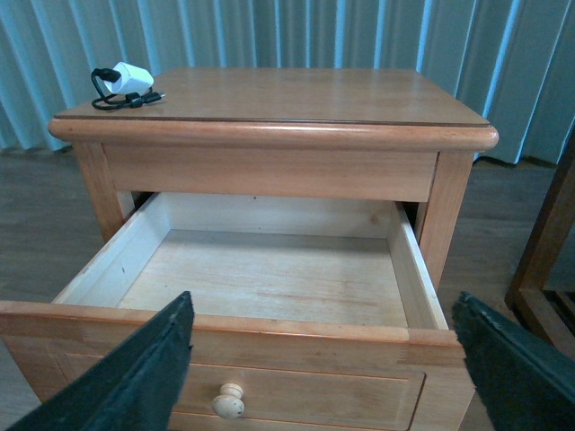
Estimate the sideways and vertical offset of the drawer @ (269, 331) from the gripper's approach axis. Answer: Left 21 mm, down 125 mm.
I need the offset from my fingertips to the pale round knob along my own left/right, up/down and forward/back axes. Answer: Left 54 mm, down 188 mm, forward 90 mm.
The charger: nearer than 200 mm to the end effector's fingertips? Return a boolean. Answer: False
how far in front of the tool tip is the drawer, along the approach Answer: 104 mm.
